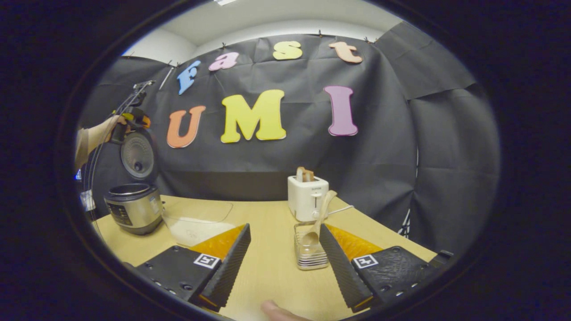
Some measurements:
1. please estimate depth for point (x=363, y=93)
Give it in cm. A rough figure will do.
I'd estimate 60 centimetres.
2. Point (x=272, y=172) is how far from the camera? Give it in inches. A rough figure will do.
Roughly 28 inches from the viewpoint.
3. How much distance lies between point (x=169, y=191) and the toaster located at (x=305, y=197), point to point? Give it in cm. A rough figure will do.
Around 93 centimetres, point to point.
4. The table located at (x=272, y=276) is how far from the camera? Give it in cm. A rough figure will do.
23 centimetres, roughly.
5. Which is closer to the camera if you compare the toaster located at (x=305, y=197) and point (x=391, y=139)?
The toaster located at (x=305, y=197) is closest.
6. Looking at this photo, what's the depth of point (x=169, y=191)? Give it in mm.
808 millimetres, roughly.
